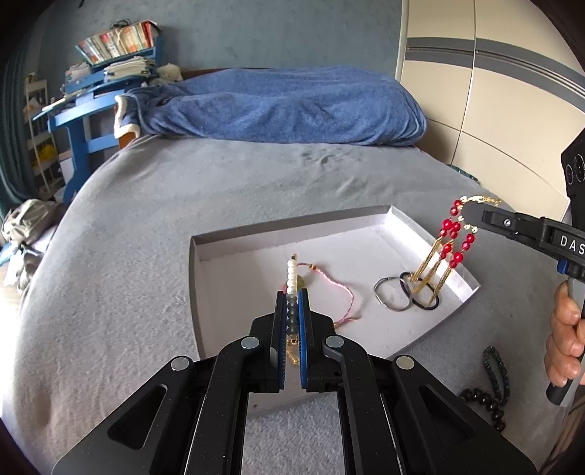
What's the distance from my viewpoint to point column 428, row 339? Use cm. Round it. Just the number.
18
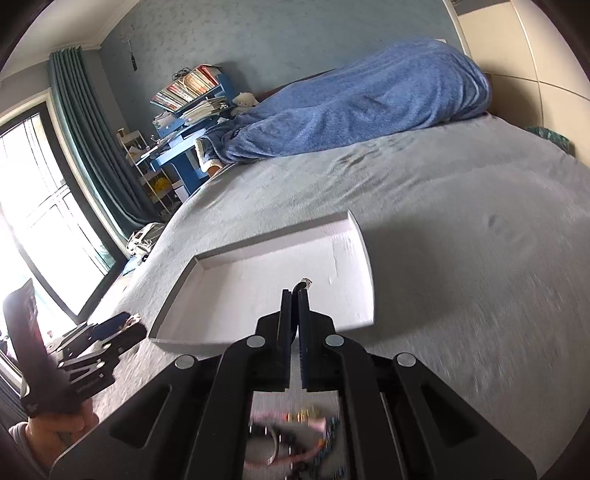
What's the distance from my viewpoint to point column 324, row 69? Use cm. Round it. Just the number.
130
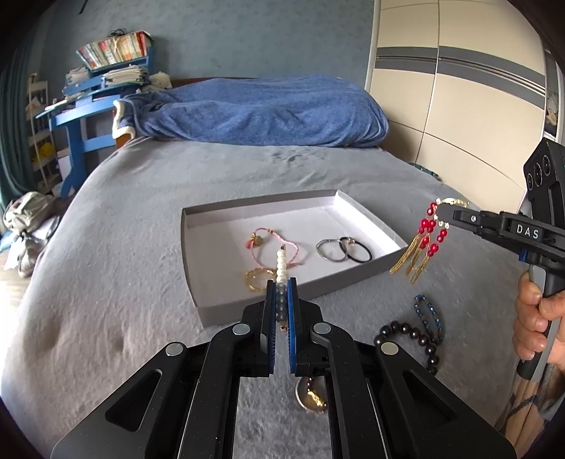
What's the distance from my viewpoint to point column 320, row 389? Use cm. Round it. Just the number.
15
